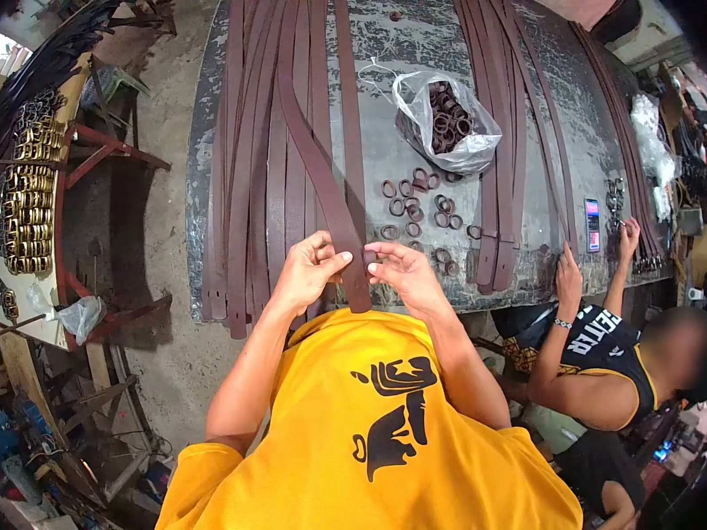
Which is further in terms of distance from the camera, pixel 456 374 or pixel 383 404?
pixel 456 374

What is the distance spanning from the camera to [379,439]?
211 mm

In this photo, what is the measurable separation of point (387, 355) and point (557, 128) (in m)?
0.752

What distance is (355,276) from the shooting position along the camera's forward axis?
0.381 m

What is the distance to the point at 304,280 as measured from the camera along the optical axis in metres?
0.327

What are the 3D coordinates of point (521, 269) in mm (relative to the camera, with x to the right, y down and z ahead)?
(398, 10, 558)

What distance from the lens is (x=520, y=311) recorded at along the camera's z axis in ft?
2.202

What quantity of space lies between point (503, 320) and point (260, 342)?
2.354ft

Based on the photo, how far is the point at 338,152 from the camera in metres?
0.508

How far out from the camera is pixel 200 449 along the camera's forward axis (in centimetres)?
22.2

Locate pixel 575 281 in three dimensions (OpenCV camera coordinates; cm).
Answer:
(52.2, 3.6, 48.0)

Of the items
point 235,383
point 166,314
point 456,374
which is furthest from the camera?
point 166,314

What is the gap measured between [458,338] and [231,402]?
31.4cm

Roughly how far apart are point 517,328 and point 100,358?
2004mm

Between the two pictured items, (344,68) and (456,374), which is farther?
(344,68)

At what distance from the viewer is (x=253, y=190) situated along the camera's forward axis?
476mm

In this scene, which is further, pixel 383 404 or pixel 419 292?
pixel 419 292

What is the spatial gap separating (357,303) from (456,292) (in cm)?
25.9

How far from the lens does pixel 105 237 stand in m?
1.112

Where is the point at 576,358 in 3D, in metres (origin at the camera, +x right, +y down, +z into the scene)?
(0.531, 0.216, 0.452)

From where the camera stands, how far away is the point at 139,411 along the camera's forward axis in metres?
1.131

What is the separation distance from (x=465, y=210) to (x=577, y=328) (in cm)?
45.7

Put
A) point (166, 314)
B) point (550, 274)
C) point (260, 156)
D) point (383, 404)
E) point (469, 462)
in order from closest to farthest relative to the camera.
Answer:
point (469, 462)
point (383, 404)
point (260, 156)
point (550, 274)
point (166, 314)
